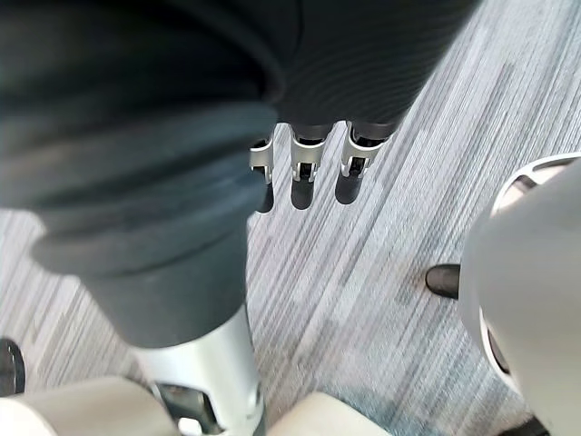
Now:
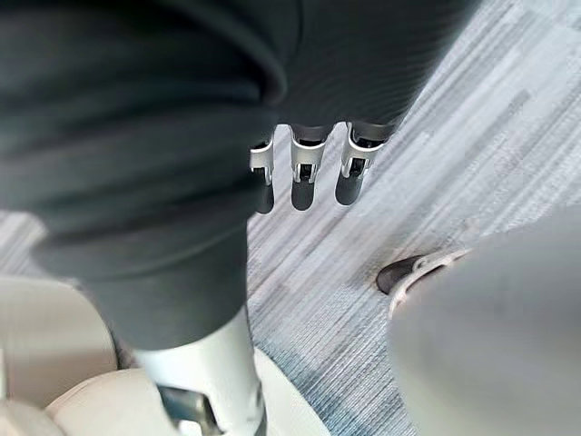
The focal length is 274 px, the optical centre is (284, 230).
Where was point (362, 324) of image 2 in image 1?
[426, 339]
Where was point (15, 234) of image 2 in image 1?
[53, 339]
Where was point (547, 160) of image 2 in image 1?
[555, 121]
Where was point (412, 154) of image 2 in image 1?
[418, 154]
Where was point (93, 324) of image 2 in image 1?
[153, 412]
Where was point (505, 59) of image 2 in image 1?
[477, 37]
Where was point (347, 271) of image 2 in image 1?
[391, 287]
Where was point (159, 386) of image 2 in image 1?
on the gripper
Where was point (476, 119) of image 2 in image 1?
[469, 102]
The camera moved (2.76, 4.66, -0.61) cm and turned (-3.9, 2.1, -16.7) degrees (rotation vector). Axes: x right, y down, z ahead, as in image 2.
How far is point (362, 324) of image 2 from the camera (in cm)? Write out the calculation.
In image 1: (426, 339)
Lens distortion: small
Without the rotation = (426, 339) rotated by (3.9, -2.1, 16.7) degrees = (377, 349)
Parallax in y = 349 − 324 = 25 px
Pixels from centre = 349 − 230 = 119 px
Depth = (focal length × move down − pixels from centre × move ahead) ÷ parallax = (274 × 4.66 − 119 × (-0.61)) ÷ 25 = (1276.84 − (-72.59)) ÷ 25 = 1349.43 ÷ 25 = 54.0 cm
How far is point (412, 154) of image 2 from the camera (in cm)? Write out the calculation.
In image 1: (418, 154)
Lens distortion: small
Without the rotation = (418, 154) rotated by (3.9, -2.1, 16.7) degrees = (427, 176)
Parallax in y = 176 − 154 = 22 px
Pixels from centre = 176 − 230 = -54 px
Depth = (focal length × move down − pixels from centre × move ahead) ÷ parallax = (274 × 4.66 − (-54) × (-0.61)) ÷ 22 = (1276.84 − 32.94) ÷ 22 = 1243.9 ÷ 22 = 56.5 cm
